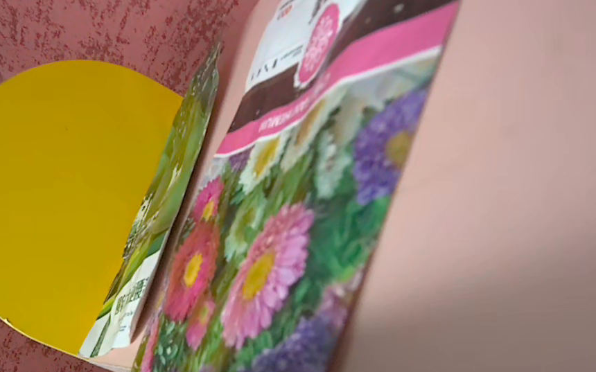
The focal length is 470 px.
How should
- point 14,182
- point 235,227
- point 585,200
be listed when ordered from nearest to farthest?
point 585,200
point 235,227
point 14,182

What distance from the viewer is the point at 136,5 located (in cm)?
47.2

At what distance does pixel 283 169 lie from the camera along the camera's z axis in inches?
4.85

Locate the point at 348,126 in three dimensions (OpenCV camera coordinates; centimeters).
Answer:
(0.9, -1.1, 10.2)

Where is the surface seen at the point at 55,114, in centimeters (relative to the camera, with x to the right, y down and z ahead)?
(-17.0, -4.7, 30.7)

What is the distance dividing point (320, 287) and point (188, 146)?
18.6 cm

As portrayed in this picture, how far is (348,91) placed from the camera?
109 millimetres

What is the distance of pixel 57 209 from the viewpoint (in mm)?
288

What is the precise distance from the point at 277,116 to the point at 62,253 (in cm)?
20.6

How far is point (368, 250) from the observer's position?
80mm

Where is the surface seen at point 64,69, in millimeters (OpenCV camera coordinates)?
(-169, -79, 319)

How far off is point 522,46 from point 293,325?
2.10 inches

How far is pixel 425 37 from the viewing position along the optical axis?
0.316 feet

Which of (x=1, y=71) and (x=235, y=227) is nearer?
(x=235, y=227)

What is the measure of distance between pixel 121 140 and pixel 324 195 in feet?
0.881

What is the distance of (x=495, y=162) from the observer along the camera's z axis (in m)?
0.069

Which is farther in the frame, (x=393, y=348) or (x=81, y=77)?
(x=81, y=77)

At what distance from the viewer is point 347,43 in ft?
0.397

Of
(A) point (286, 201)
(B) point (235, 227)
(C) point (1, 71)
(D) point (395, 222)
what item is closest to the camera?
(D) point (395, 222)

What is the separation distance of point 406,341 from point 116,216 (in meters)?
0.279

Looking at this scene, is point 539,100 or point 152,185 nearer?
point 539,100

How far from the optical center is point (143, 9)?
0.475 m
